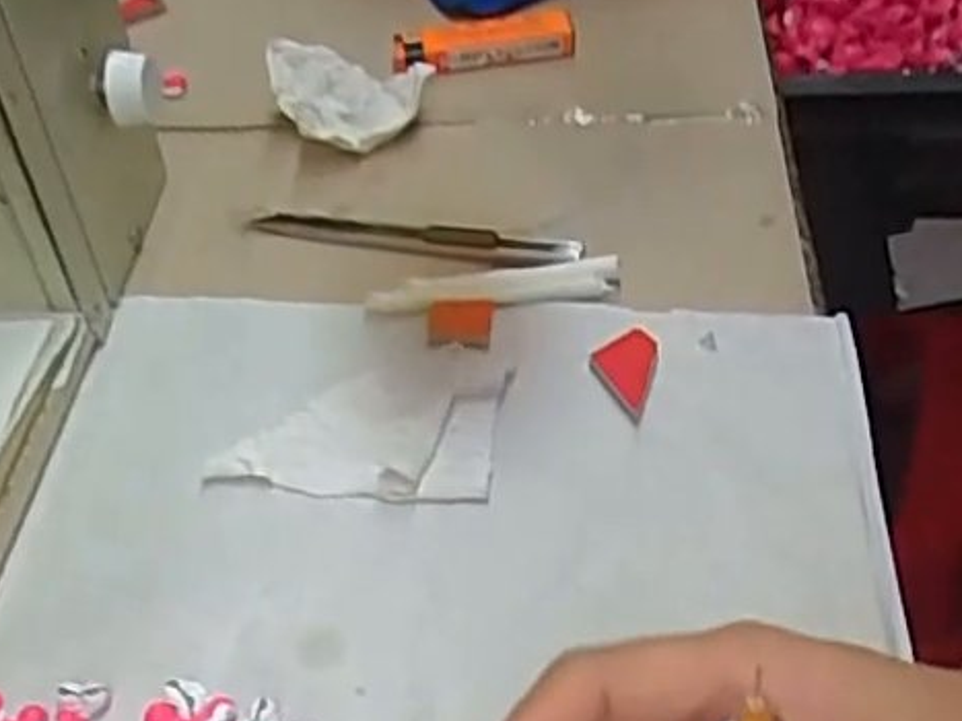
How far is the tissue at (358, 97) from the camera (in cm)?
51.2
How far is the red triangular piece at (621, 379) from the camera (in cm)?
40.7
